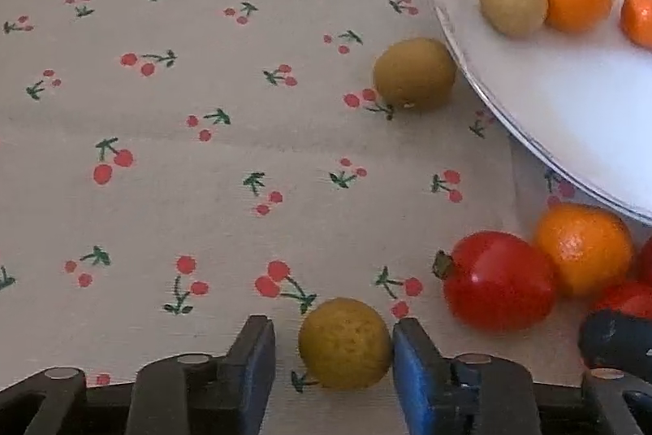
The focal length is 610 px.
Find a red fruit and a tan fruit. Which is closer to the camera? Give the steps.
Red fruit: at (641, 301), depth ~ 17.8 cm
Tan fruit: at (343, 341), depth ~ 14.4 cm
Compare the depths: 14.4 < 17.8
Closer to the camera: tan fruit
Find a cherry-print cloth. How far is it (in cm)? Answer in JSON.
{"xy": [109, 132], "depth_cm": 19.0}
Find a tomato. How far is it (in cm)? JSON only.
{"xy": [501, 286], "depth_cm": 17.2}
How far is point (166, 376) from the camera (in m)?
0.095
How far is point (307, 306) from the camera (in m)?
0.180
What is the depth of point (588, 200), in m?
0.218
